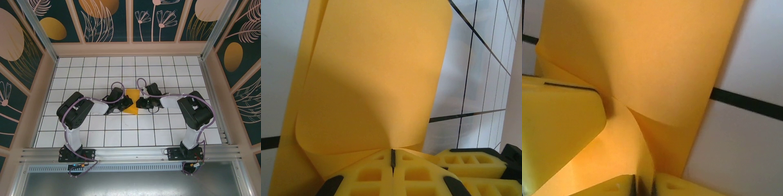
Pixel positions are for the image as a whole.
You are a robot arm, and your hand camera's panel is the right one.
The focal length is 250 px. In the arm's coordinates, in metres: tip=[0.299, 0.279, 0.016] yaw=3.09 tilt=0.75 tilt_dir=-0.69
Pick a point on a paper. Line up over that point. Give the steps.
Paper: at (651, 33)
Spot straight below the gripper: (643, 186)
Gap right in the image ≈ 0.003 m
Gap up in the image ≈ 0.056 m
Image right, in the arm's axes = (cos(yaw), sin(yaw)) = (cos(3.09), sin(3.09)) = (-0.999, 0.052)
Image up, in the arm's axes = (-sin(yaw), cos(yaw)) = (-0.052, -0.999)
Move = gap right × image right + gap up × image up = 0.003 × (-0.999, 0.052) + 0.056 × (-0.052, -0.999) = (-0.006, -0.056) m
Goal = tip + move = (0.299, 0.279) + (-0.006, -0.056) = (0.293, 0.223) m
Distance to move = √((-0.006)² + (-0.056)²) = 0.056 m
Lined up before moving (within 0.02 m)? 0.056 ≥ 0.02, so no
